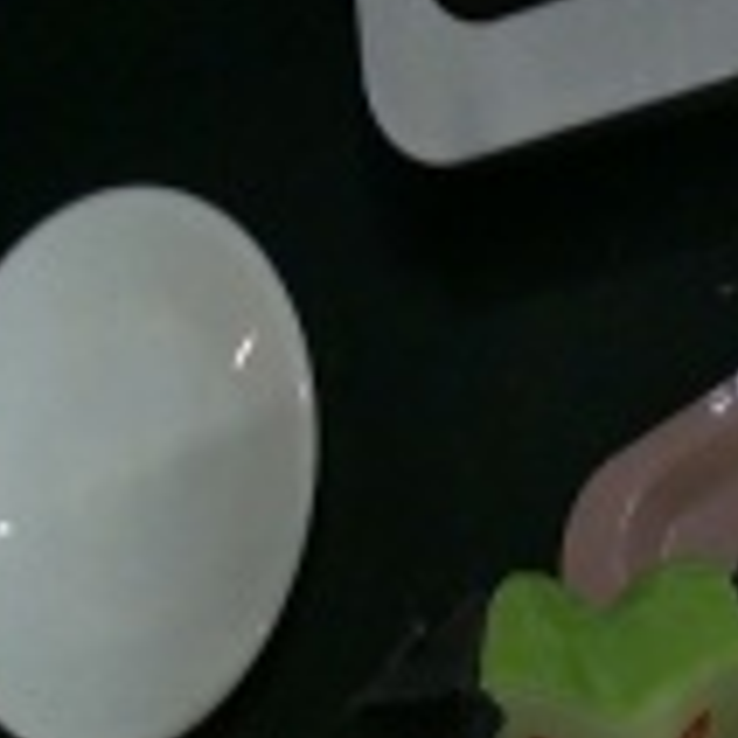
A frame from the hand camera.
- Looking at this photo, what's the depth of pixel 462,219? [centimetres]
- 24.7 centimeters
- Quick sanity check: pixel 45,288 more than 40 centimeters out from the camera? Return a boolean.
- false
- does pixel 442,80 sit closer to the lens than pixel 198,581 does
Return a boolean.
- true
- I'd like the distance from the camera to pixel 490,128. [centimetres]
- 21.2 centimeters
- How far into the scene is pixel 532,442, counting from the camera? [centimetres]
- 23.1 centimeters
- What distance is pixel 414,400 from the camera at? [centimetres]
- 24.3 centimeters
